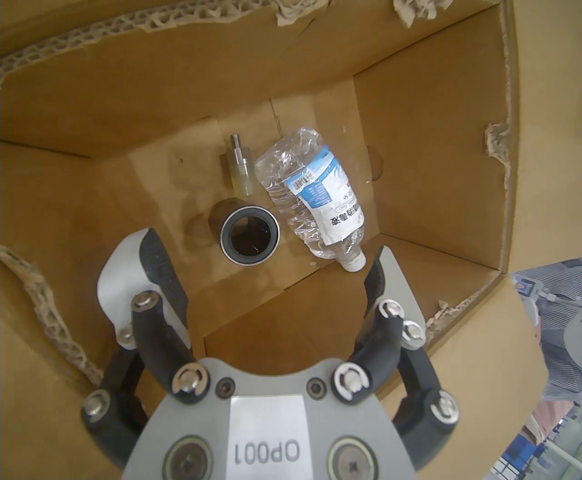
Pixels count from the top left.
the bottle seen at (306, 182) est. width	8cm.
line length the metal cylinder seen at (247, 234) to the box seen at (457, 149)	21cm.
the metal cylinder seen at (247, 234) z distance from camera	21cm.
